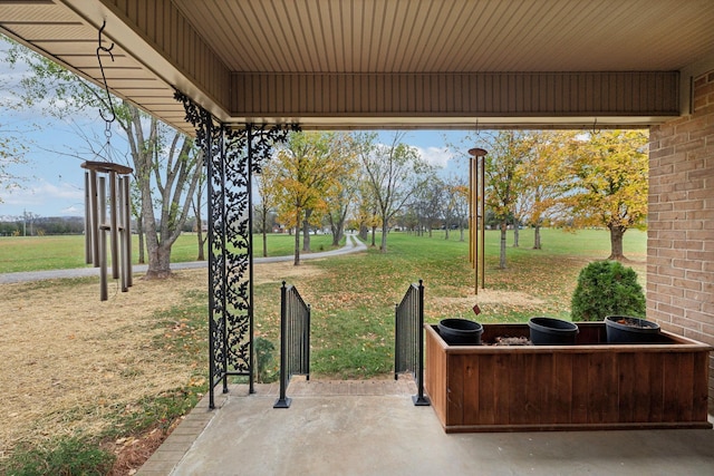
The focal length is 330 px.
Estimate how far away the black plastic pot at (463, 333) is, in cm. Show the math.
Endpoints: (438, 330), (483, 330)
Real span ≈ 38.2 cm
Span in the image = 483 - 438 = 45 px
Distance = focal length * real span / span in the image = 330 * 38.2 / 45 = 280.1 cm
